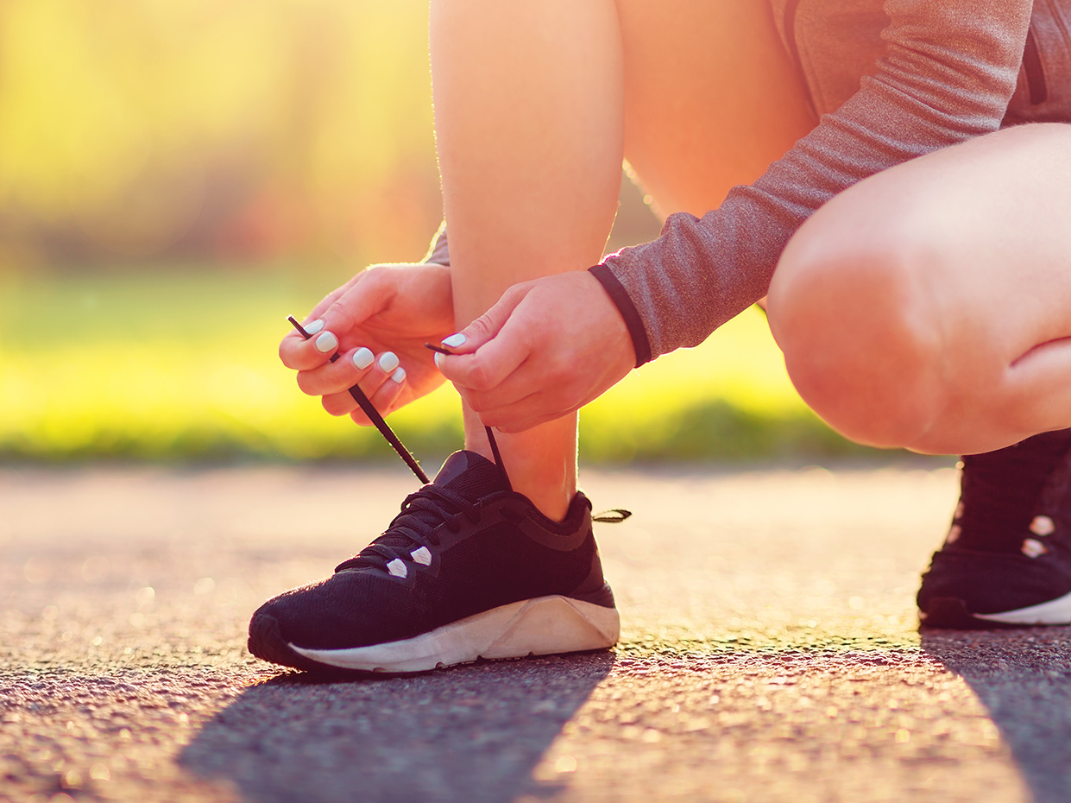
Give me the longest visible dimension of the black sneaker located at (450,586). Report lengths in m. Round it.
About 0.3 m.
